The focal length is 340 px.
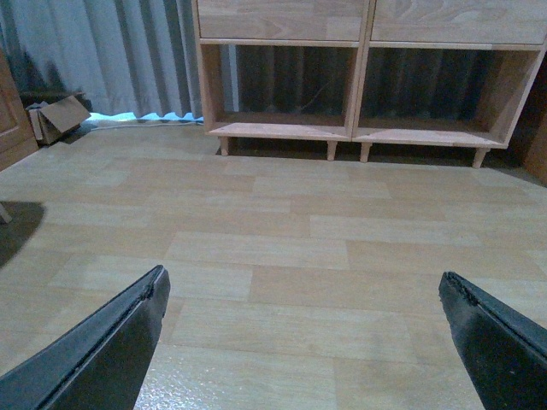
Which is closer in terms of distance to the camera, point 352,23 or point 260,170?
point 352,23

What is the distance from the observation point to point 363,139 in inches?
55.41

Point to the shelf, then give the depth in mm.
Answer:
(346, 130), 1438 mm

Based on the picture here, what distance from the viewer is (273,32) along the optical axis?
45.34 inches

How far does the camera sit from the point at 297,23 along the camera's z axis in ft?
3.72

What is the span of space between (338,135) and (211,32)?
0.64 metres

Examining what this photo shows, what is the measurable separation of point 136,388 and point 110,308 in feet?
0.07

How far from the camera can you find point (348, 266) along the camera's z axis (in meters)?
0.88

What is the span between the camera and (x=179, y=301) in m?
0.77

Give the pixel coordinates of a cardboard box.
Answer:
(55, 115)

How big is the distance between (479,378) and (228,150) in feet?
4.79

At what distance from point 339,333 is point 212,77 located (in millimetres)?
1110

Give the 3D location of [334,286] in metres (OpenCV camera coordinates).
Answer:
(0.147, 0.185, 0.818)

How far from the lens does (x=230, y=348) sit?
671 mm

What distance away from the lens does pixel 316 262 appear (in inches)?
35.06

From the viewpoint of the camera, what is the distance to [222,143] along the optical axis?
58.04 inches

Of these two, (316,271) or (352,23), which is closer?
(316,271)

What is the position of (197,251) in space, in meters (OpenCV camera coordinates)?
(-0.205, 0.113, 0.921)

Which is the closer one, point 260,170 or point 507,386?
point 507,386
